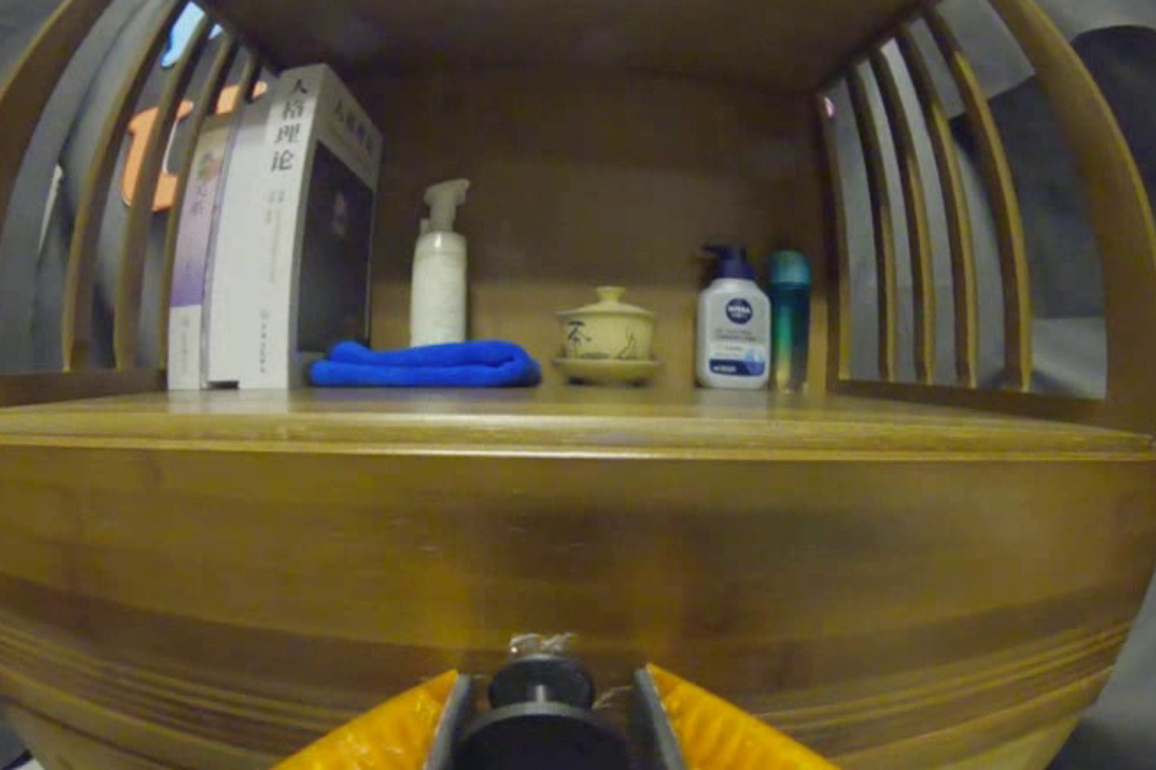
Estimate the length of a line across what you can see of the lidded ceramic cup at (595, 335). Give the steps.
Actual span ≈ 7.7 cm
Edge pixels: (561, 335), (652, 335)
Apparent span = 652 - 561 = 91 px
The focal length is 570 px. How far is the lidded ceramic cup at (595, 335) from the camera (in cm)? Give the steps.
Distance from the camera = focal length · actual span / apparent span = 570 · 7.7 / 91 = 48.2 cm
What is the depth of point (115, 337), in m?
0.291
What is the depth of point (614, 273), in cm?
51.5
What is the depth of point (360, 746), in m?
0.107
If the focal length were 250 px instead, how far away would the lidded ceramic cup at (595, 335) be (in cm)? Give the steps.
Distance from the camera = focal length · actual span / apparent span = 250 · 7.7 / 91 = 21.2 cm
